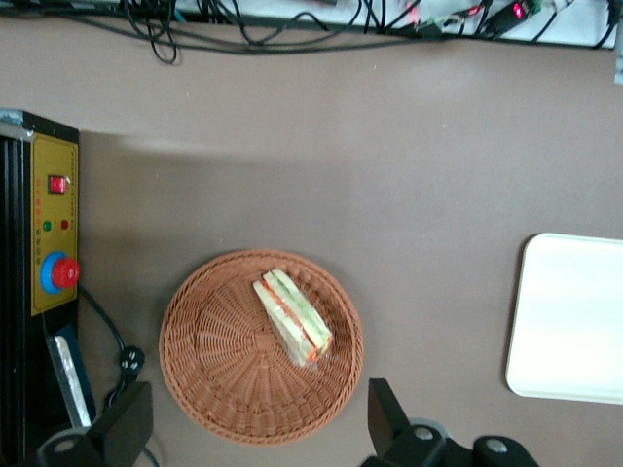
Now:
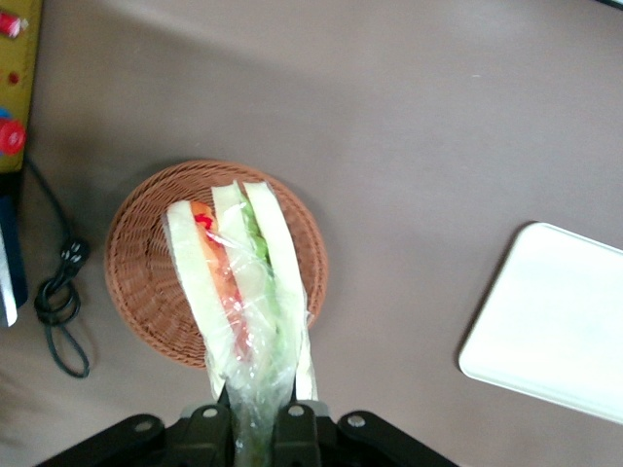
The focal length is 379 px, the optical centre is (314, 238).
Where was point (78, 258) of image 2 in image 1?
[135, 365]
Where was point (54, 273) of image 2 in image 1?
[116, 384]
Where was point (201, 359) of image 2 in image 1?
[263, 436]
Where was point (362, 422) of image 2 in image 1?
on the gripper
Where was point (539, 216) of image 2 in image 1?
[538, 228]
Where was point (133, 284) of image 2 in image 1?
[189, 378]
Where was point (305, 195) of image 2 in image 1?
[323, 261]
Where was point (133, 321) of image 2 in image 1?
[195, 413]
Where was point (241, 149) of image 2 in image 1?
[260, 235]
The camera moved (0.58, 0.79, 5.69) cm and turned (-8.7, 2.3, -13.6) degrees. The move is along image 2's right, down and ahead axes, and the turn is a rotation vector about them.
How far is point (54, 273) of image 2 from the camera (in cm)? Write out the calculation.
In image 1: (116, 384)
Lens distortion: small
With the camera's turn undone = (116, 384) rotated by (8.7, -2.3, 13.6) degrees = (82, 273)
Disparity in x = 82 - 54 = 28 px
Pixels from centre = 82 - 314 = -232 px
Depth = (focal length × move right - pixels from centre × move ahead) / disparity = (379 × 0.58 - (-232) × 5.69) / 28 = (219.82 - (-1320.08)) / 28 = 1539.9 / 28 = 55.0 cm
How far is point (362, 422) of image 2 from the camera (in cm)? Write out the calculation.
In image 1: it moves with the camera, so can't triangulate
Depth by eye ≈ 10.7 cm
